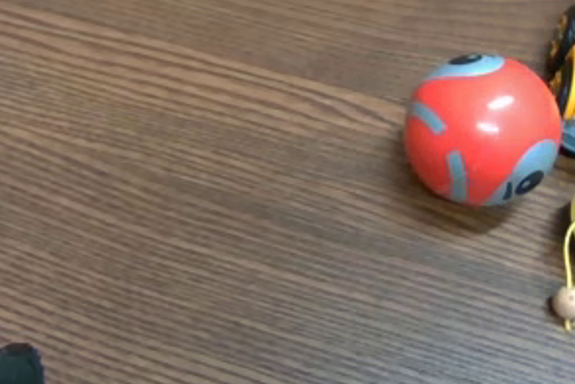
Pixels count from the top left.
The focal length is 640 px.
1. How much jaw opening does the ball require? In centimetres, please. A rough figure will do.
About 6 centimetres.
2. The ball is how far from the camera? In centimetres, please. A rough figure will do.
Looks like 22 centimetres.
